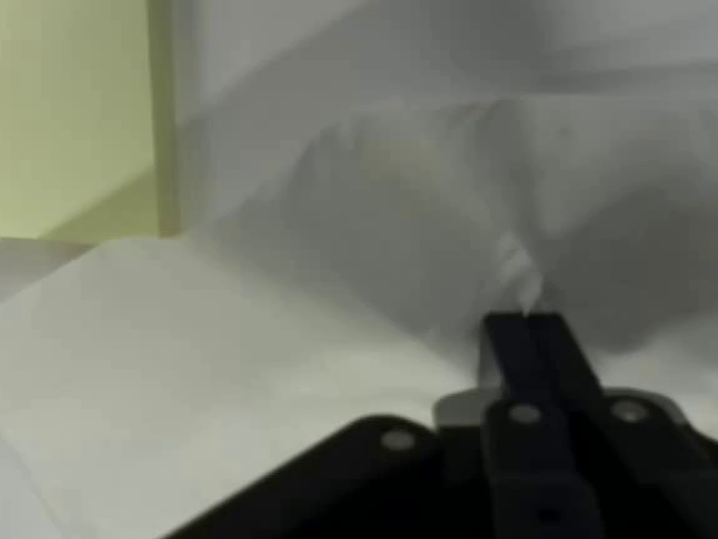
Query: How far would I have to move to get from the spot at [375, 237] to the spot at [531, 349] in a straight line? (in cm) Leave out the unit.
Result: 3.5
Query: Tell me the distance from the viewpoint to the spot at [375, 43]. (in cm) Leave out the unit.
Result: 16.6
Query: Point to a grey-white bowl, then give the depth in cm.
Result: Not in frame.
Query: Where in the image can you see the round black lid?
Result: No round black lid visible.
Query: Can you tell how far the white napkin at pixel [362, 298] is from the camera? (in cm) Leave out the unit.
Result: 16.8
